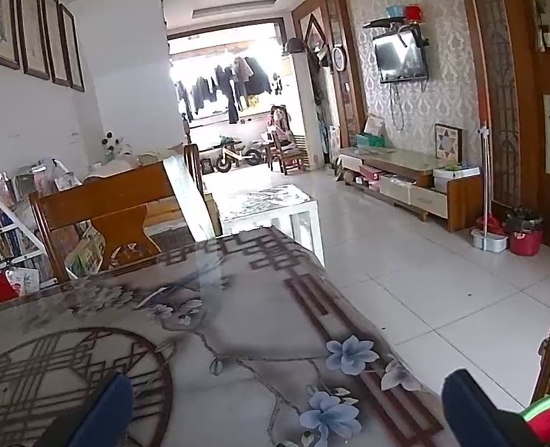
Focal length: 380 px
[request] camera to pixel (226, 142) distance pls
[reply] 522.7 centimeters
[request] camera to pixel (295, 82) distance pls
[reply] 489.6 centimeters
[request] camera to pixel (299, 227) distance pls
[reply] 237.4 centimeters
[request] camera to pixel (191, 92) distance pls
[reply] 489.8 centimeters
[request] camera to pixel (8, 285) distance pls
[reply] 98.8 centimeters
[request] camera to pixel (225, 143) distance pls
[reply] 526.6 centimeters
